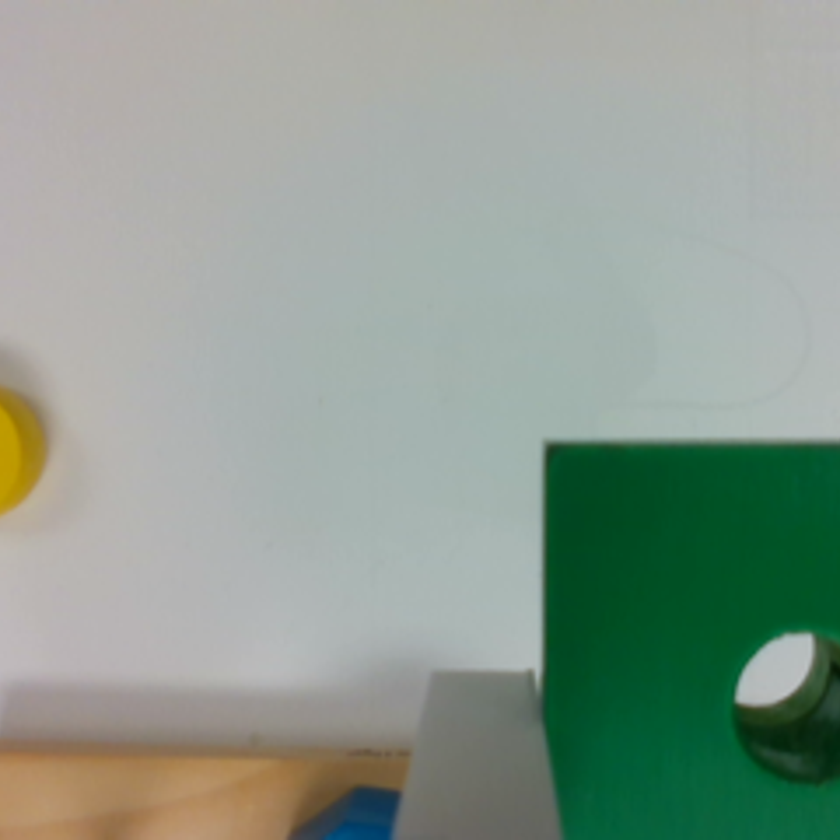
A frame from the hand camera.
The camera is 38cm above the table.
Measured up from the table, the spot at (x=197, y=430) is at 0cm.
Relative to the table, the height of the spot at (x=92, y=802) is 2cm.
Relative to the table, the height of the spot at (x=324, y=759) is 2cm.
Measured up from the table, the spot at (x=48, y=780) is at 2cm.
